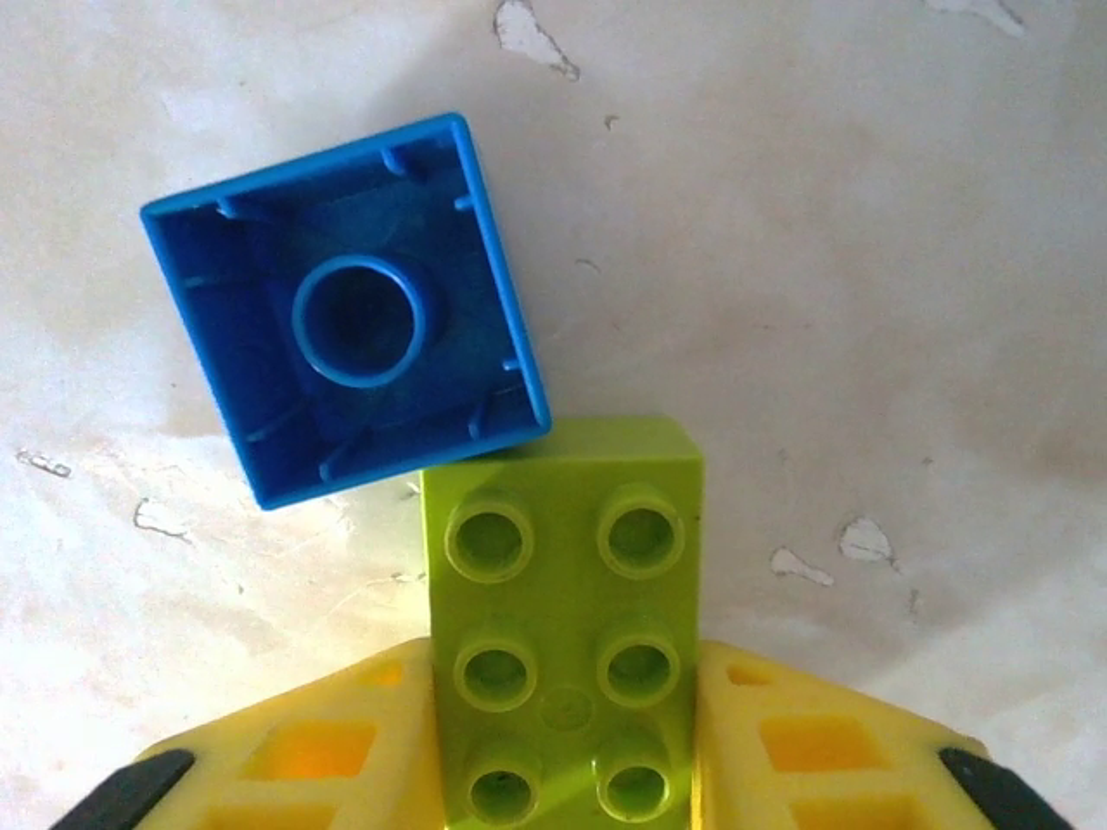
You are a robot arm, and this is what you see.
The range from the camera to the blue lego is 0.086 metres.
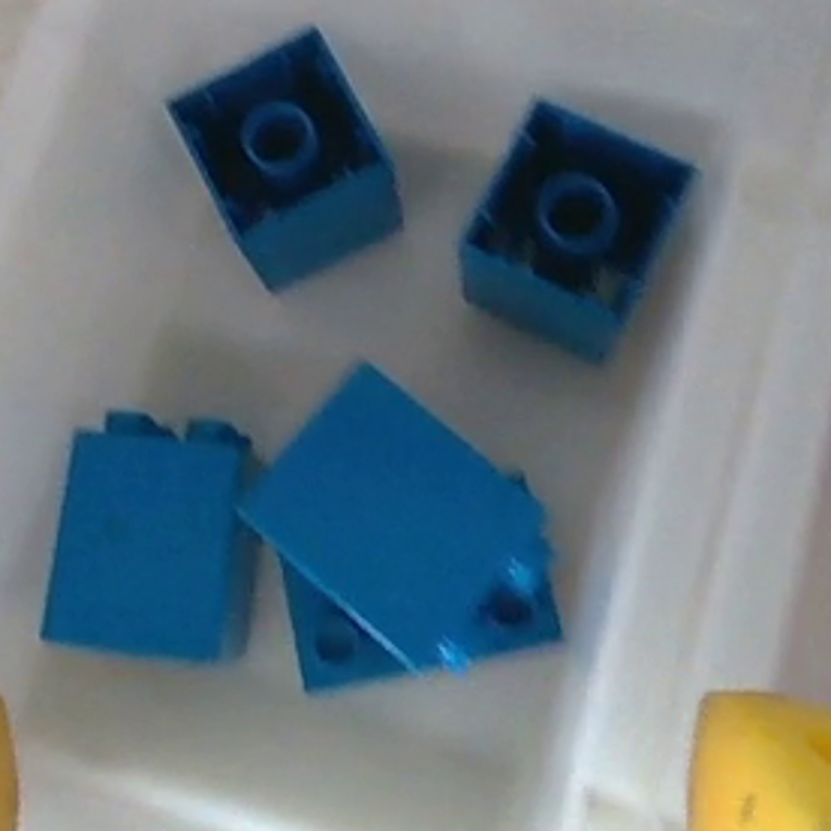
The range from the camera to the blue brick at (155, 561) is 0.209 metres.
